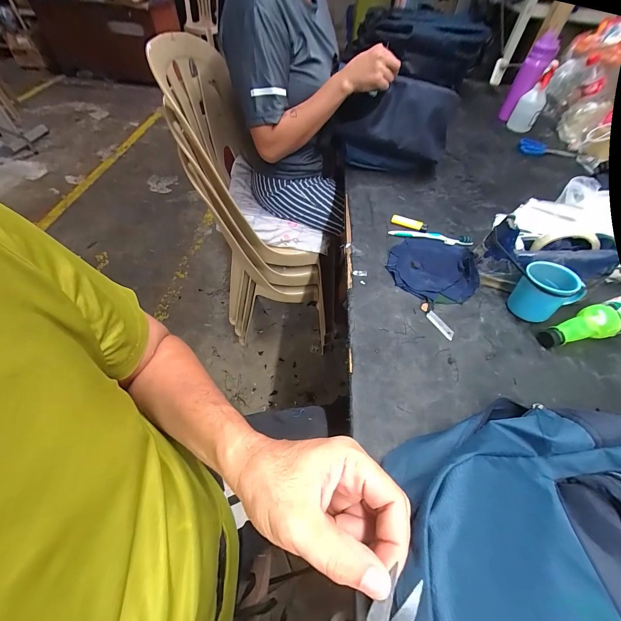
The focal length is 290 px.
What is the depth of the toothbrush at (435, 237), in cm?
61.7
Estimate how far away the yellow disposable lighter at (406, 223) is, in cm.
64.3
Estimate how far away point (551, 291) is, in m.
0.447
